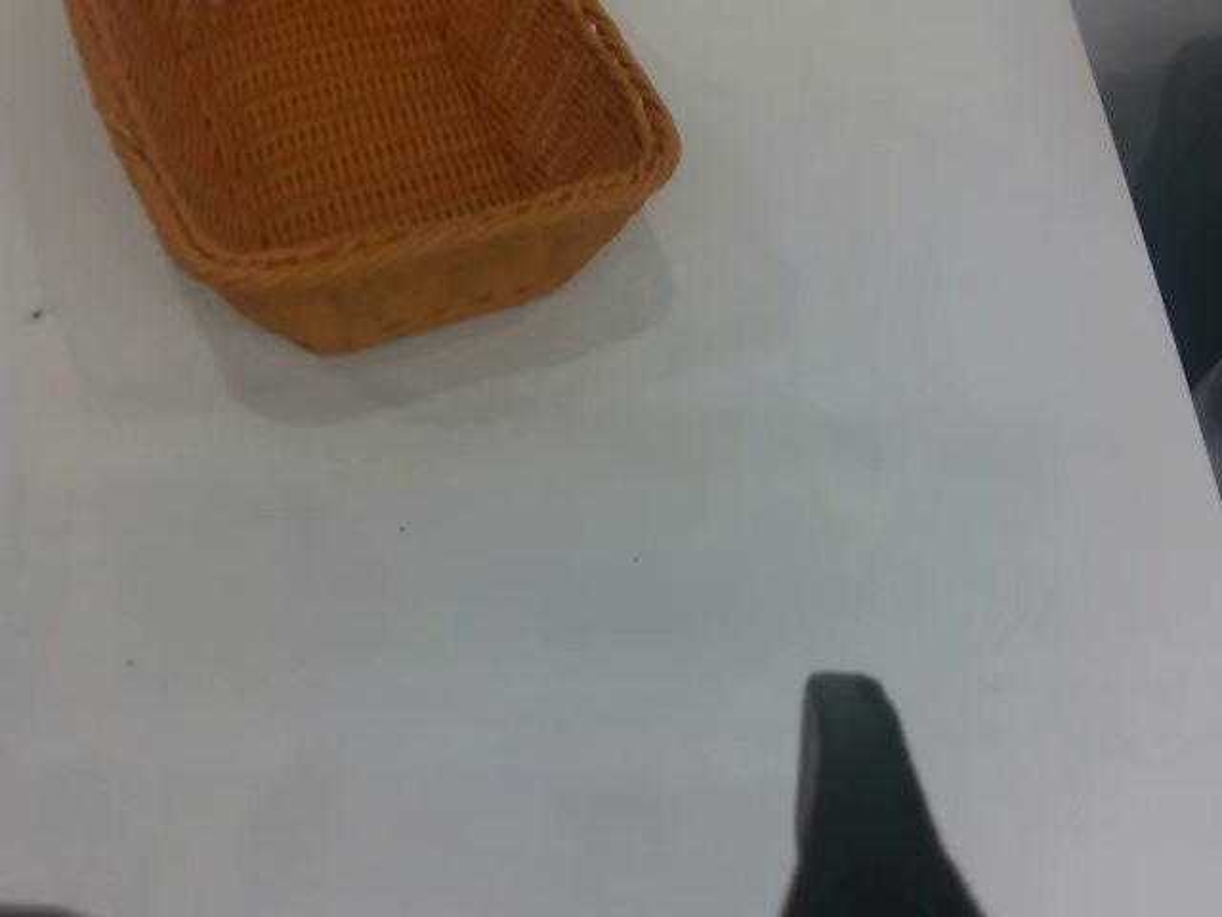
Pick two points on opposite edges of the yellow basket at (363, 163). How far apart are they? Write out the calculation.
Physical size ≈ 20.0 cm
Edge pixels: (128, 176), (671, 176)
Size in the image = 671 − 128 = 543 px
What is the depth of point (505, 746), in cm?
42.4
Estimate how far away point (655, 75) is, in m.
0.61
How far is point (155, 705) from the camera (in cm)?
42.1
